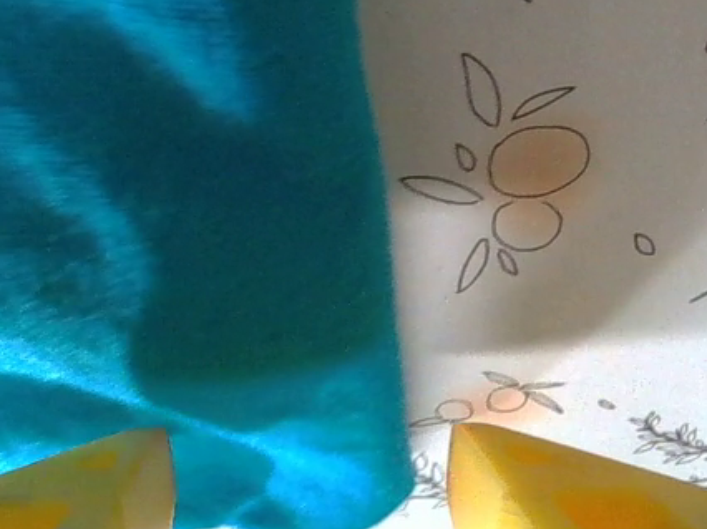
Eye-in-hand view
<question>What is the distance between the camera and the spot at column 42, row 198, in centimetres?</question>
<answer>7.6</answer>
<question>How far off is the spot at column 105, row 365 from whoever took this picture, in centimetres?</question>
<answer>9.1</answer>
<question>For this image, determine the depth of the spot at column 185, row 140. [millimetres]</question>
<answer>74</answer>
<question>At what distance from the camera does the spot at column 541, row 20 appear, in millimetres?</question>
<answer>73</answer>
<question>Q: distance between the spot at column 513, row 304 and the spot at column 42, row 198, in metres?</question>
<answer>0.068</answer>
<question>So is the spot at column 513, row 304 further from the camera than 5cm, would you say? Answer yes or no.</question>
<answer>yes</answer>
